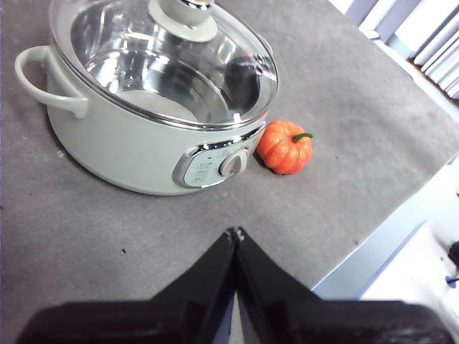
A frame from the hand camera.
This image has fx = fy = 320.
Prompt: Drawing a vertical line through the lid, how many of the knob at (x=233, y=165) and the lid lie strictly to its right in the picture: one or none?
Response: one

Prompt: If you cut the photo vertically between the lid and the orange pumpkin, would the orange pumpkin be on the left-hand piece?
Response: no

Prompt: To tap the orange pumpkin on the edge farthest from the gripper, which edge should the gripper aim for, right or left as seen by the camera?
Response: right

